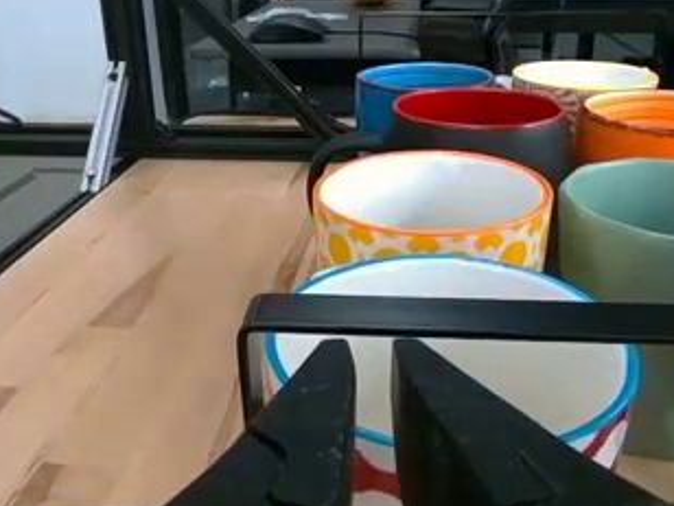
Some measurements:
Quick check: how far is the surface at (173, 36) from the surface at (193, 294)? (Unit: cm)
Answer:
approximately 41.6 cm
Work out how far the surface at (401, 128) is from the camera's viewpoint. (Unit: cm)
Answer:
approximately 34.8 cm
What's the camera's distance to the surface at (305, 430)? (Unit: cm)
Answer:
approximately 7.3 cm
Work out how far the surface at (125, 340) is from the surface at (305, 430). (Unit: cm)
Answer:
approximately 40.6 cm
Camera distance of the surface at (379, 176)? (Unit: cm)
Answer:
approximately 28.8 cm
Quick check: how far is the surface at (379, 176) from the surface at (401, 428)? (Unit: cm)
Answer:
approximately 20.3 cm
